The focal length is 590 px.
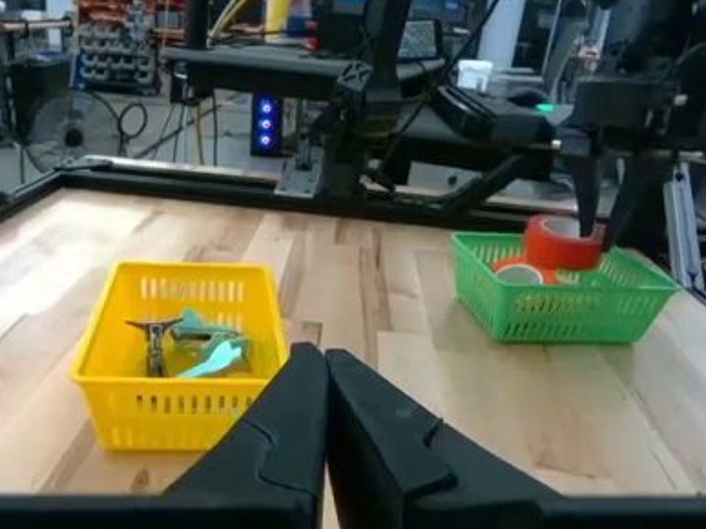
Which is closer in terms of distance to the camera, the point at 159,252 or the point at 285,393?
the point at 285,393

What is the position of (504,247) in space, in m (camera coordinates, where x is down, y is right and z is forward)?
(-0.017, 0.148, 0.616)

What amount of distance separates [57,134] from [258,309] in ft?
10.745

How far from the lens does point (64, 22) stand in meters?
3.195

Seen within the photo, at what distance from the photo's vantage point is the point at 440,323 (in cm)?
52.9

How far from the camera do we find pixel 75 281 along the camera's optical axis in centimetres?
50.9

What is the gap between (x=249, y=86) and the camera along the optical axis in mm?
1027

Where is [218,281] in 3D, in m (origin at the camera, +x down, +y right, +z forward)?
(0.013, -0.103, 0.440)

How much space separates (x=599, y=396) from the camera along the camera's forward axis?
1.490 ft

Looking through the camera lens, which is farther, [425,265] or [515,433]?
[425,265]

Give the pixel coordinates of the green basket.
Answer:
[553, 307]

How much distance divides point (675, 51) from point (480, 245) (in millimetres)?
225

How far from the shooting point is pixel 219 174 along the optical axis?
81.8 centimetres

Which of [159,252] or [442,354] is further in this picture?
[159,252]

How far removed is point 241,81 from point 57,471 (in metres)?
0.838

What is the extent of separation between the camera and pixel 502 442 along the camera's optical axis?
0.393 metres

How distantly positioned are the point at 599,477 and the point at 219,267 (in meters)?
0.284

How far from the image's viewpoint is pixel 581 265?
0.524m
